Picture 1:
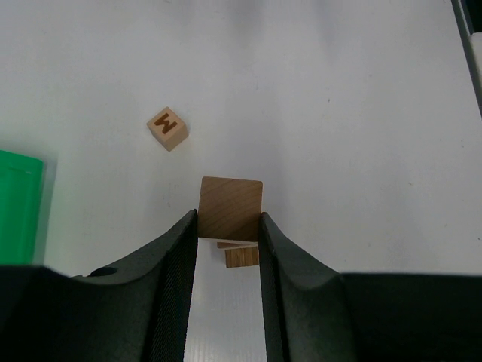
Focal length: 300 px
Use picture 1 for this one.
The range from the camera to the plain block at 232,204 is 14.1 cm.
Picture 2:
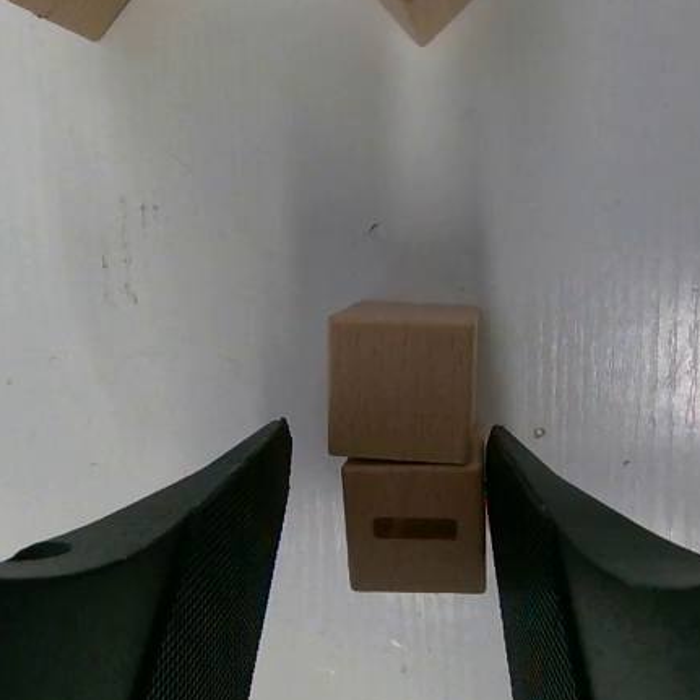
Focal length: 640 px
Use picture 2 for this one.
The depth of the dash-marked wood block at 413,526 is 13.4 cm.
